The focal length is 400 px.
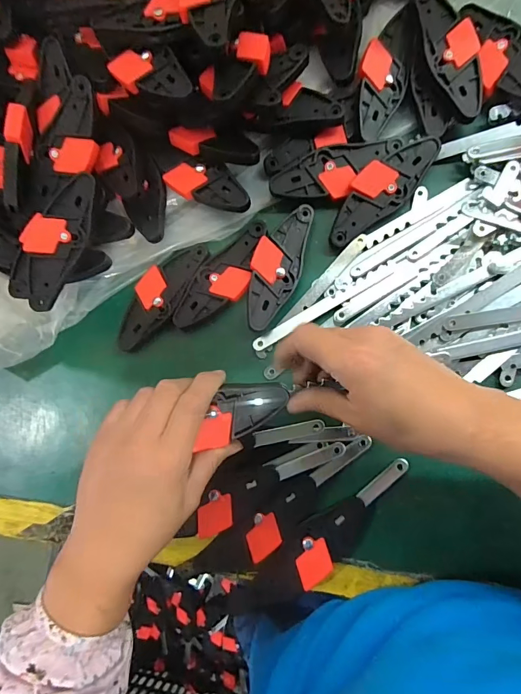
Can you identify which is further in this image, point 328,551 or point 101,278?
point 101,278

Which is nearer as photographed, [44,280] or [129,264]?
[44,280]

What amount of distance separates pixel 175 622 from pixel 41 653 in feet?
2.627

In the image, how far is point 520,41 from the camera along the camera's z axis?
0.352 metres

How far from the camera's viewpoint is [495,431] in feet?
0.728

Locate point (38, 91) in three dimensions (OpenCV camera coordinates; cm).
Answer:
(-20.1, -23.1, 38.4)

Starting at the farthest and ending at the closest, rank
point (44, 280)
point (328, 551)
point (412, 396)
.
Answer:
1. point (44, 280)
2. point (328, 551)
3. point (412, 396)

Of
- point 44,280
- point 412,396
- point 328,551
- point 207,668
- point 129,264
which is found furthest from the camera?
point 207,668

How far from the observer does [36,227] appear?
0.364 metres

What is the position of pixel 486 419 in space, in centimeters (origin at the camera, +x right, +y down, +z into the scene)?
(13.0, 4.2, 22.5)

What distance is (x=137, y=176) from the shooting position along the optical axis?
39.1 cm

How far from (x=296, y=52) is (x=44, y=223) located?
26.7cm

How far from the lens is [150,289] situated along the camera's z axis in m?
0.400

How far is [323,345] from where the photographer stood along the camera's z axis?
0.793 ft

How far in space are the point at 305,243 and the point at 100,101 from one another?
0.225 meters

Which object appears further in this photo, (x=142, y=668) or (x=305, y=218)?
(x=142, y=668)

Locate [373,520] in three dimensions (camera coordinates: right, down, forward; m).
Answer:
(0.098, 0.152, 0.340)

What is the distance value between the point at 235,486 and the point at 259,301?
167 millimetres

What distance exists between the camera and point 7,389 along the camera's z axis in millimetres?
421

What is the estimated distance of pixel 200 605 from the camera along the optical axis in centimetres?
87.1

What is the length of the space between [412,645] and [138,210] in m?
0.413

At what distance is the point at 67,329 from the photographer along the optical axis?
417 mm

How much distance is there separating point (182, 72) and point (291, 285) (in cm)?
19.7
